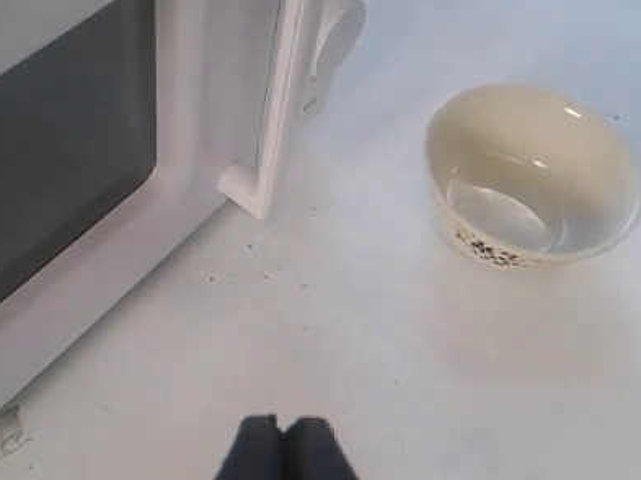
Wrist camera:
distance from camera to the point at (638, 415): 44.8 cm.
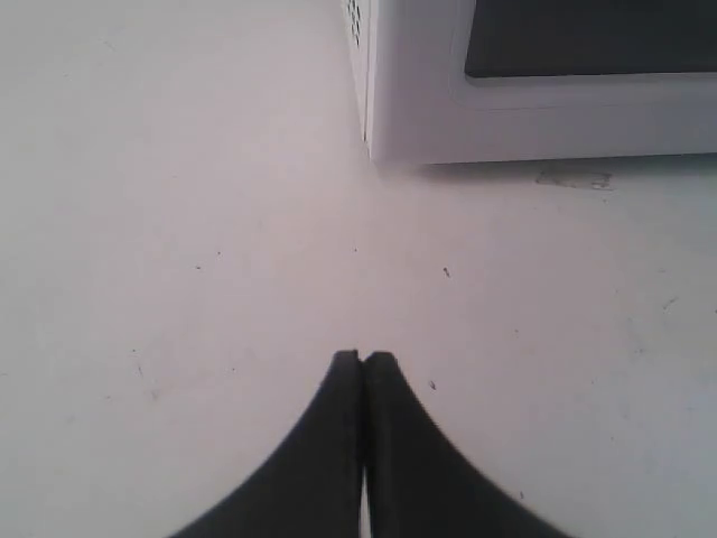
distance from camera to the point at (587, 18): 31.9 cm.
